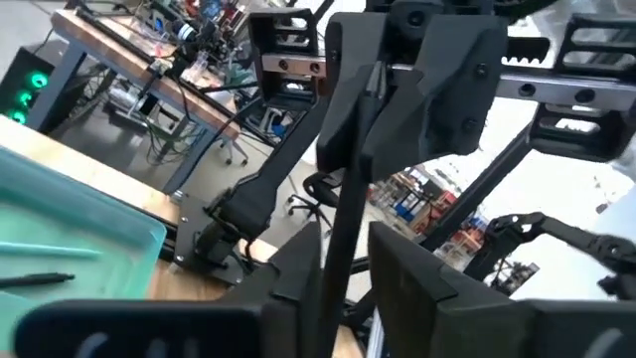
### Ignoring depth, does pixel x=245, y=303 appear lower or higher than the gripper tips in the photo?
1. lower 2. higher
1

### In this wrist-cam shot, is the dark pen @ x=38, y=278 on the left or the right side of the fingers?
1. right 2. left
2

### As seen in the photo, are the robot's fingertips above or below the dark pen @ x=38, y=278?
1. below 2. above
2

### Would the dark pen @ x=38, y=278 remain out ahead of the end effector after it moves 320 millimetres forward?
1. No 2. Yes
1

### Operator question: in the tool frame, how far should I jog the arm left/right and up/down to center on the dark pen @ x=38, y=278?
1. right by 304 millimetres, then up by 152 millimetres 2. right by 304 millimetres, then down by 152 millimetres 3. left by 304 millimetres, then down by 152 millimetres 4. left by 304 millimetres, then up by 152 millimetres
3

